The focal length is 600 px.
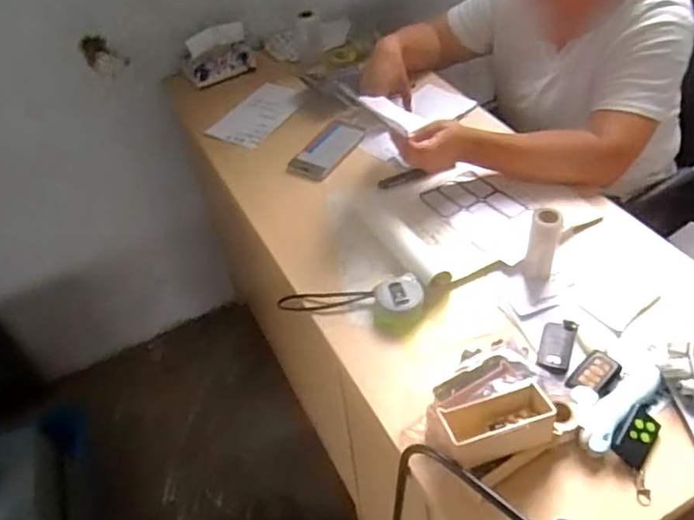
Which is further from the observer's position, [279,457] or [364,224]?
[279,457]

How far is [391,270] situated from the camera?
837 mm

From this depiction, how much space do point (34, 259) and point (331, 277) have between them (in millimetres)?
903

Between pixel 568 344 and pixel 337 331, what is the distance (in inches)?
11.26

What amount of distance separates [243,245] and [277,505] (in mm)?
621

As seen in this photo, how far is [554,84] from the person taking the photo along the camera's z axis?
110.5cm

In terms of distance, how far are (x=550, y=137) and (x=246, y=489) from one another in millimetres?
1022

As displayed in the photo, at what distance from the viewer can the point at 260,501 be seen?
1.375 m

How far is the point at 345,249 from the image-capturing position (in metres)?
0.867

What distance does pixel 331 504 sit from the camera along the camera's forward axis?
133.7 centimetres

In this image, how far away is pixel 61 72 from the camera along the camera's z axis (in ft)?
3.810

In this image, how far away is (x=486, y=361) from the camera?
2.239ft

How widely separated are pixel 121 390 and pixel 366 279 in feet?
3.078

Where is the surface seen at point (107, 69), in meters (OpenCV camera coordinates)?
(-0.479, -0.381, 1.205)

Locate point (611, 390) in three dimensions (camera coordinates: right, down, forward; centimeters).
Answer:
(30.1, 14.8, 68.7)

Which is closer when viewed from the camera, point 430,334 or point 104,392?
point 430,334

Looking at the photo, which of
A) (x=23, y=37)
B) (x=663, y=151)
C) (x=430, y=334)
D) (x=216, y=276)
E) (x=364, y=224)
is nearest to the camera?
(x=430, y=334)

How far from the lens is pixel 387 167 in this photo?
3.318 feet

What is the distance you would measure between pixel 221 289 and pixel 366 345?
97.6cm

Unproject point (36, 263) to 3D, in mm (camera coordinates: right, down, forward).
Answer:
(-735, 7, 1424)

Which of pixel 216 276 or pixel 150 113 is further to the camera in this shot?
pixel 216 276

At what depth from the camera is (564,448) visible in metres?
0.646

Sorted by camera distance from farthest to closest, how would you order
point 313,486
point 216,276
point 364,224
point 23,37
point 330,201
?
point 216,276 > point 313,486 > point 23,37 > point 330,201 > point 364,224
